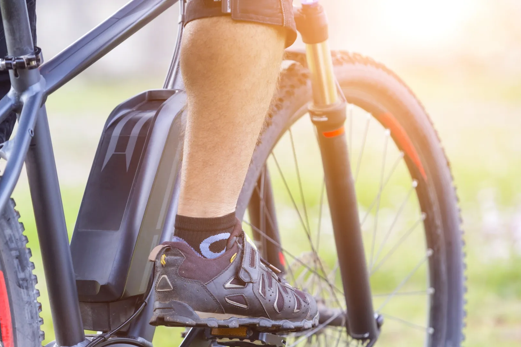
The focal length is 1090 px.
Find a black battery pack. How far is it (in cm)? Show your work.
Location: (126, 204)
Edges: (94, 329), (156, 91)
Size in pixels = √((156 - 94)² + (329 - 91)²) = 246 px
Real size ≈ 40.1 cm
Depth = focal length · real size / size in pixels = 1090 · 40.1 / 246 = 177.7 cm
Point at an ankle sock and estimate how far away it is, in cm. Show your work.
Location: (205, 232)
Edges: (174, 232), (231, 233)
Size in pixels = √((231 - 174)² + (233 - 232)²) = 57 px
Real size ≈ 8.4 cm
Depth = focal length · real size / size in pixels = 1090 · 8.4 / 57 = 160.6 cm
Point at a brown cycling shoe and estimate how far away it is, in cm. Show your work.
Location: (226, 290)
Edges: (155, 276), (316, 309)
Size in pixels = √((316 - 155)² + (309 - 276)²) = 164 px
Real size ≈ 24.7 cm
Depth = focal length · real size / size in pixels = 1090 · 24.7 / 164 = 164.2 cm
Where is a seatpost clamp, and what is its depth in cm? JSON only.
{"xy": [21, 61], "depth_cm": 158.1}
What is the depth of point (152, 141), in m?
1.774
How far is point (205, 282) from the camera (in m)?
1.622
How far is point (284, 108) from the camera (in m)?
1.940
